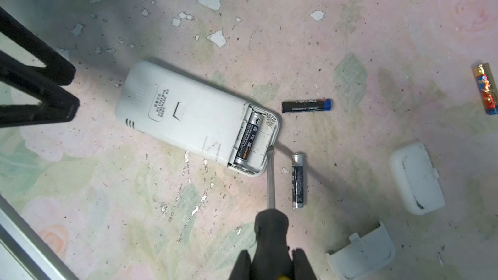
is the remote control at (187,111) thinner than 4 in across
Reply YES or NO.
YES.
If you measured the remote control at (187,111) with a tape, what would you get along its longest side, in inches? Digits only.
5.3
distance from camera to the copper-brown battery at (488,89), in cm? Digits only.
18.5
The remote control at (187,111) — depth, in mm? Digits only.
177
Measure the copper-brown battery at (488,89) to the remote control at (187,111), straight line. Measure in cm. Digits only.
26.0
